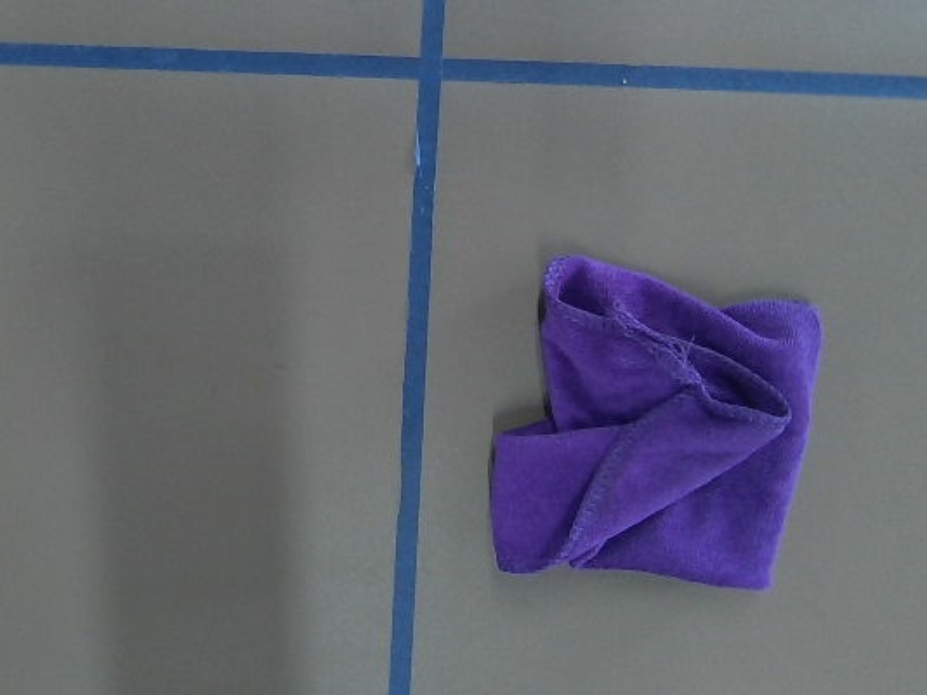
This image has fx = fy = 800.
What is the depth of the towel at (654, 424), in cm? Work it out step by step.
Actual size: about 12.3 cm
Endpoints: (625, 569), (682, 291)
Size in pixels = sqrt((682 - 625)^2 + (569 - 291)^2) = 284 px
Distance = focal length * actual size / size in pixels = 800 * 12.3 / 284 = 34.6 cm
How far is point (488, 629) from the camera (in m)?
0.375
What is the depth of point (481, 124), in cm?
36.4
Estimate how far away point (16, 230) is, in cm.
37.2
